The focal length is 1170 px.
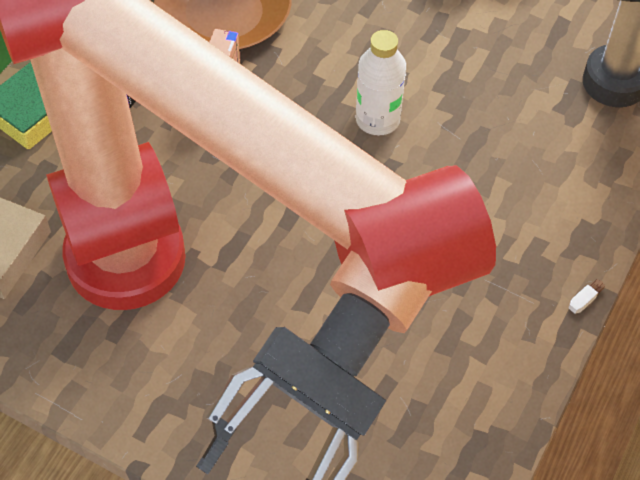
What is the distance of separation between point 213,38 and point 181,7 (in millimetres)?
158

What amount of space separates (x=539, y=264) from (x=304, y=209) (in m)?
0.416

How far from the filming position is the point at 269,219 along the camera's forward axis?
132.7cm

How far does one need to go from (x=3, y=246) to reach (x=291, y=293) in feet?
1.034

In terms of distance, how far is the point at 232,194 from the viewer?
52.97 inches

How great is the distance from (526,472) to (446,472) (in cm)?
8.0

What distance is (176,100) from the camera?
96.5cm

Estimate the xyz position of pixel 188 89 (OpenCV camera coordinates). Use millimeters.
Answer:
(-108, -124, 960)

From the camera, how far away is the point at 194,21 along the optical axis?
1.487 m

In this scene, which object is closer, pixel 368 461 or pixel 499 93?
pixel 368 461

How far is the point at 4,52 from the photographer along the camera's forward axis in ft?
5.432

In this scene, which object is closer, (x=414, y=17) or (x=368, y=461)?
(x=368, y=461)

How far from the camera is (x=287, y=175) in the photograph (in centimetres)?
96.3

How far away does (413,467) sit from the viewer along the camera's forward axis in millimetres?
1166

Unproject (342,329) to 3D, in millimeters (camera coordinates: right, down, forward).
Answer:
(18, 73, 951)

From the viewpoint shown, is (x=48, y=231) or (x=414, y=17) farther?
(x=414, y=17)

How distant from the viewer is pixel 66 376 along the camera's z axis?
1.216 m

